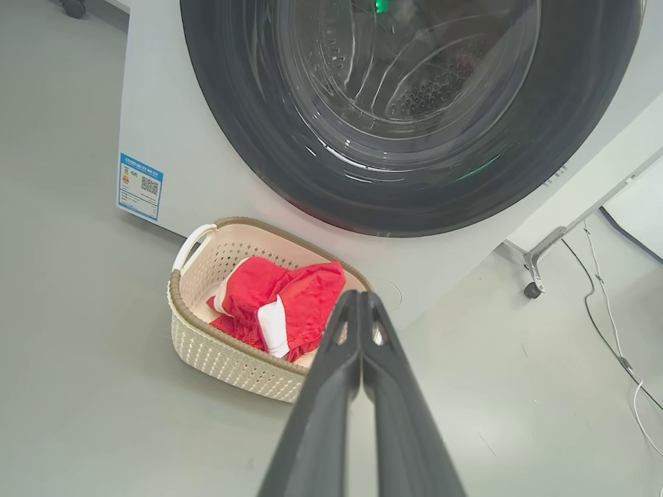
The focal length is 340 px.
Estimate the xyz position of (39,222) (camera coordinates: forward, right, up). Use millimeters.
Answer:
(461, -386, 34)

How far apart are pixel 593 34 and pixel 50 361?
0.680m

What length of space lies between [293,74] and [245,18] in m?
0.075

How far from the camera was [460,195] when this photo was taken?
43.8 cm

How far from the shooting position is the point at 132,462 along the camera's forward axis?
37.2cm

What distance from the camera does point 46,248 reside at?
449 millimetres

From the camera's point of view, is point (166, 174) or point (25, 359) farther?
point (166, 174)

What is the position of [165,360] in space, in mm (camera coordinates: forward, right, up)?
(458, -222, -151)

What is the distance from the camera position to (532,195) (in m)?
0.443

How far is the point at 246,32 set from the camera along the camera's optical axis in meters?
0.384

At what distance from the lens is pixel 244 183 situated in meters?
0.516

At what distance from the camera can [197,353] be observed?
41.0cm

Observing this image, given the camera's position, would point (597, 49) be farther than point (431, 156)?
No

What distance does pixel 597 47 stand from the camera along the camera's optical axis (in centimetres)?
32.4

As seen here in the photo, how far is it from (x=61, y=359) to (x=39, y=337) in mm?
36

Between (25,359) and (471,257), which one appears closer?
(25,359)

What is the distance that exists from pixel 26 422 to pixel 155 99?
0.402 metres

